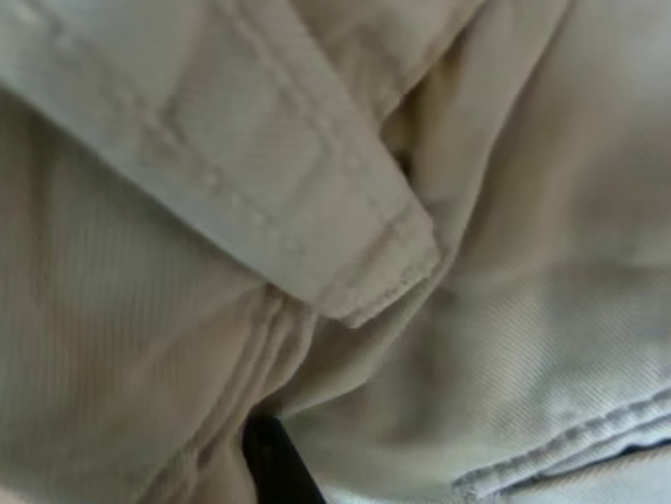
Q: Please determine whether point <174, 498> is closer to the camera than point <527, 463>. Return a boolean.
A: true
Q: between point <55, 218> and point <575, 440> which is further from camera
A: point <575, 440>
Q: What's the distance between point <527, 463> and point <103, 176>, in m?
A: 0.071 m
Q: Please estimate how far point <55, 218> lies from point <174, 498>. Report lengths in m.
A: 0.033 m
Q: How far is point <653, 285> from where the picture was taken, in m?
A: 0.091 m
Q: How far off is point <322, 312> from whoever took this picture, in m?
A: 0.085 m
